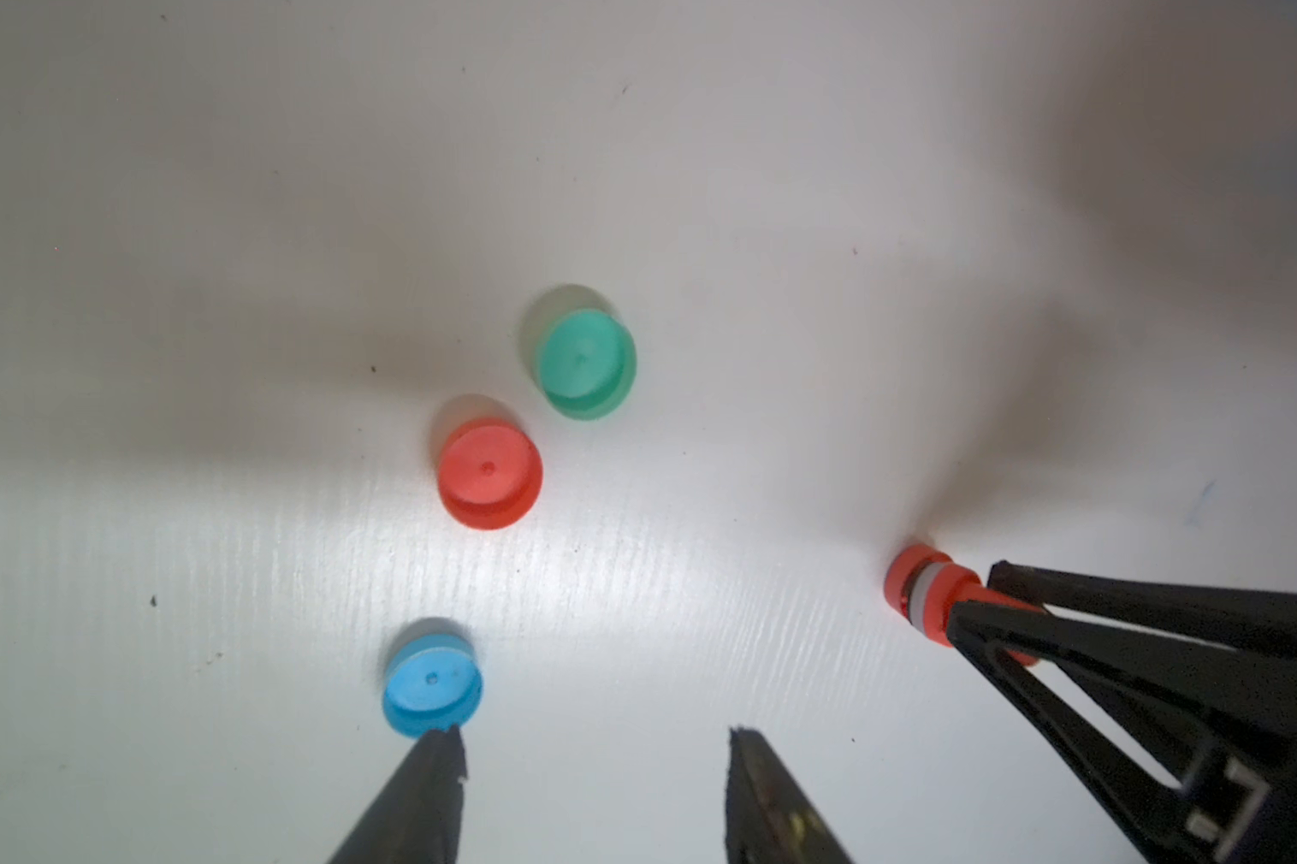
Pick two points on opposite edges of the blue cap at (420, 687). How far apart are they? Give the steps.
Physical span ≈ 2.6 cm
Edge pixels: (382, 700), (479, 668)
Span in pixels = √((479 - 382)² + (700 - 668)²) = 102 px
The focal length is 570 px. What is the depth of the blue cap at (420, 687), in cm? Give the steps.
Distance from the camera = focal length · physical span / span in pixels = 570 · 2.6 / 102 = 14.5 cm
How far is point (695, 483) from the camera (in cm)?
17.3
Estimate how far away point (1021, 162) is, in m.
0.184
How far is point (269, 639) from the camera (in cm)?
14.3
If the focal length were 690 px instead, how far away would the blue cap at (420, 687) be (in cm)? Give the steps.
Distance from the camera = focal length · physical span / span in pixels = 690 · 2.6 / 102 = 17.6 cm
